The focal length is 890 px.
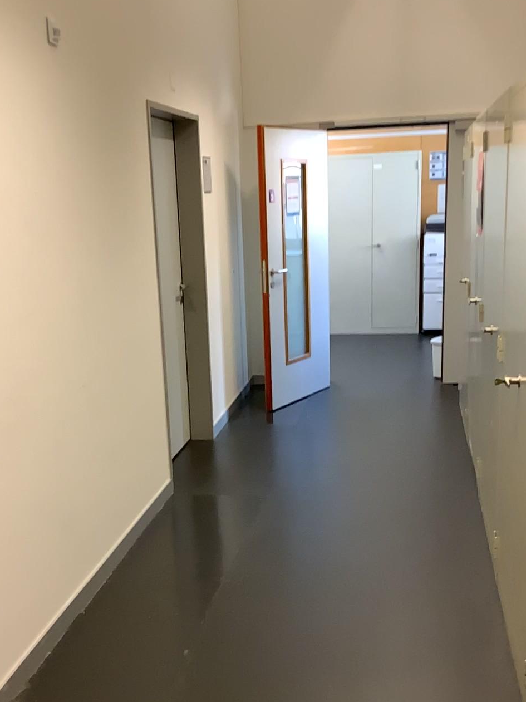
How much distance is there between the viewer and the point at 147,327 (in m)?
4.42

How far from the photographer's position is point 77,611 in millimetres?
3407

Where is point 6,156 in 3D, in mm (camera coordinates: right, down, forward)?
(-826, -624, 2879)

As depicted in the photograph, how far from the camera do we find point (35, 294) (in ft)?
10.2

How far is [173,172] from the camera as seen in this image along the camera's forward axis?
497cm

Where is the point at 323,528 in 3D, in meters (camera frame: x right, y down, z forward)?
(0.29, 0.85, 4.21)

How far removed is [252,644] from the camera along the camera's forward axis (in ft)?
10.2

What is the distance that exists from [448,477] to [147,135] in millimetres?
2412

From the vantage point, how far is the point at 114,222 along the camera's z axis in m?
3.99

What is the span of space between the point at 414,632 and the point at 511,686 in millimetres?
455

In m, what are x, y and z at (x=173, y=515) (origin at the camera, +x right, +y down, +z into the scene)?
(-0.45, 0.83, 4.41)

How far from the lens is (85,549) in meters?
3.60

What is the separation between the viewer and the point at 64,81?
11.1 ft

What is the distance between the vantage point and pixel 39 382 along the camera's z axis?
10.3 ft
